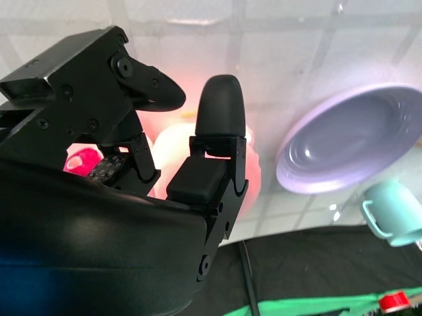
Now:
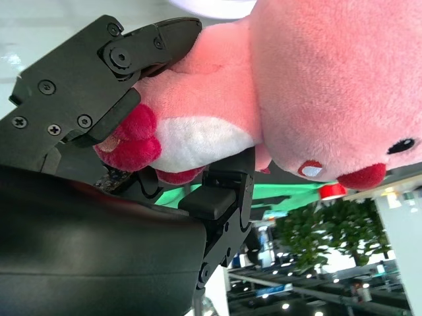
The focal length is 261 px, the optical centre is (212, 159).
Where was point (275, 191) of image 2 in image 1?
[336, 304]
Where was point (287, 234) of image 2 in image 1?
out of view
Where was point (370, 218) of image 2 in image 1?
out of view
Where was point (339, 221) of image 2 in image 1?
out of view
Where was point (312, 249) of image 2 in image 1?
out of view
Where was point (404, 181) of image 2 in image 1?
out of view
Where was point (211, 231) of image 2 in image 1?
on the gripper
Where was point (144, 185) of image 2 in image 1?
on the gripper
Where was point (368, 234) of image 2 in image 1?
out of view
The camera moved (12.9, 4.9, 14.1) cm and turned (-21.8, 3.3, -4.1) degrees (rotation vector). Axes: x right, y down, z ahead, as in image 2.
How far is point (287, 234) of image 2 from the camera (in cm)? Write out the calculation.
Same point in image 1: out of view, so can't triangulate
Depth by eye ≈ 454.1 cm
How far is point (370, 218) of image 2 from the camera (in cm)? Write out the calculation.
Same point in image 1: out of view, so can't triangulate
Depth by eye ≈ 381.4 cm
